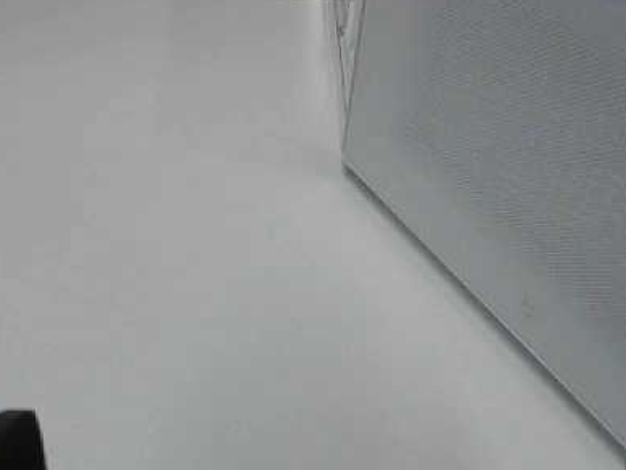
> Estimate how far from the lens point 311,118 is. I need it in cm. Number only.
58.5
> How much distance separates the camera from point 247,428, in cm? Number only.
40.1
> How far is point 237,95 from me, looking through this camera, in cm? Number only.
59.6
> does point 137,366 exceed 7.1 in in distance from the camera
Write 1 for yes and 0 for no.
1
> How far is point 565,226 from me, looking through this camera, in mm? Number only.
386
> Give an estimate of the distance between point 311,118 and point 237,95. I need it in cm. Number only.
5.9
